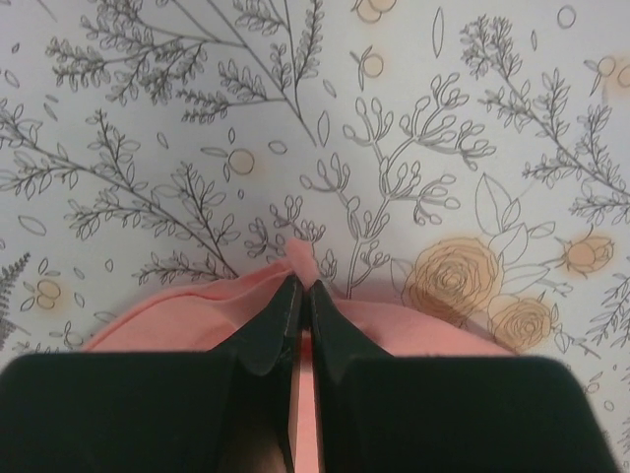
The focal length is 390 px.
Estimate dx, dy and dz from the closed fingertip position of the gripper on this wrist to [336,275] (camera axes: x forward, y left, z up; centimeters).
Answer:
(0.6, -1.3, 0.4)

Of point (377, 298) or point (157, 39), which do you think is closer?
point (157, 39)

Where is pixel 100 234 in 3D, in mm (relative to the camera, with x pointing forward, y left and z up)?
(144, 78, 2)

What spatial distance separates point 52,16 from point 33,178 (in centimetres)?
5.4

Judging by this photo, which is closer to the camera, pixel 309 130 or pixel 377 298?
pixel 309 130

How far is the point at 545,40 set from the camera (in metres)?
0.126

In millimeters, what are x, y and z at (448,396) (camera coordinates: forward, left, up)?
(31, -11, -13)

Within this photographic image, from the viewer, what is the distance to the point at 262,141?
0.134m

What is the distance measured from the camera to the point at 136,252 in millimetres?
148

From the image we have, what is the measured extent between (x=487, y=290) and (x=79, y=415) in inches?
6.32

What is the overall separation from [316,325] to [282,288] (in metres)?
0.034

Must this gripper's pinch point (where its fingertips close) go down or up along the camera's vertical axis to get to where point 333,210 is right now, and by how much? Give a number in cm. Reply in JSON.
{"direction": "up", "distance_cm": 2.9}

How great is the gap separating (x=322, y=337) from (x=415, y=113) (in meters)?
0.087

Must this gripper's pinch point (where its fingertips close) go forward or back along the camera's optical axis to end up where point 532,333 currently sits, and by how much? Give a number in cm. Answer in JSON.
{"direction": "forward", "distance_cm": 2.0}

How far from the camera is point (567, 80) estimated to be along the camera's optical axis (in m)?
0.131

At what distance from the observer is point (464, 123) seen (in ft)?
0.442

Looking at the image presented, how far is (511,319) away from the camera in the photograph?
0.546ft

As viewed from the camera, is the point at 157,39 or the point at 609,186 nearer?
the point at 157,39

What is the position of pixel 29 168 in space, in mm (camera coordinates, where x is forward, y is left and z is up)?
(134, 98, 25)

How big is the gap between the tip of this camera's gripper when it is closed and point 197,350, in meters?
0.054

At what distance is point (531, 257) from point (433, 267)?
4.0 cm

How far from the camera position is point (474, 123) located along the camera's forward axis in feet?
0.442

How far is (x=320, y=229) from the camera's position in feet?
0.483

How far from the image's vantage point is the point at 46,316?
6.17 inches
